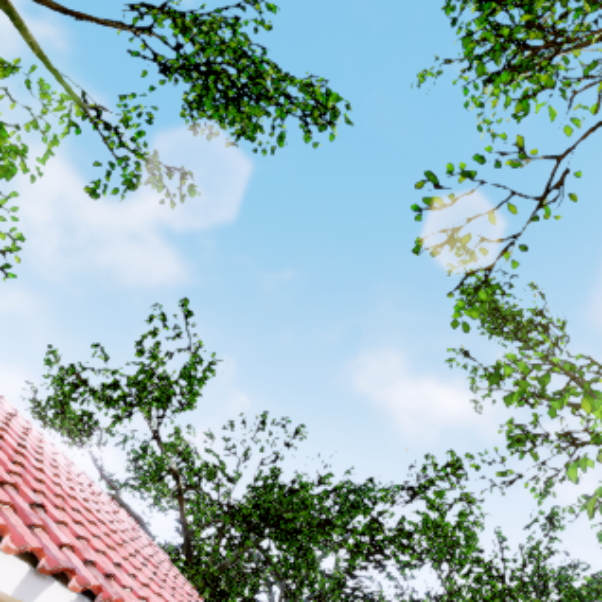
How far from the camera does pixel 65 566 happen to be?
5.47 metres

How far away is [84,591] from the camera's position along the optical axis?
624cm

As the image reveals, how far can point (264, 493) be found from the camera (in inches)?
878

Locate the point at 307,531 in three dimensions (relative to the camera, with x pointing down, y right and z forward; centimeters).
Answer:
(713, 37, 2108)

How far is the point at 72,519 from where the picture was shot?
7.91 m

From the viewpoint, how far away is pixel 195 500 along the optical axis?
1845 centimetres

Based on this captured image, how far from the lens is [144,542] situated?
45.8ft

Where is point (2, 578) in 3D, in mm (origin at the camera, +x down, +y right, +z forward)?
(1901, -2096, 4909)

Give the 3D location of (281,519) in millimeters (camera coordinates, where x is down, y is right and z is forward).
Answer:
(6813, -492, 21262)

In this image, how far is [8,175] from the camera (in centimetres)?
1170

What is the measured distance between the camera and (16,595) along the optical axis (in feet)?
16.7

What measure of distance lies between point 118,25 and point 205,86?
2.15m

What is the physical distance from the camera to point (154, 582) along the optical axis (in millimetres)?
10359
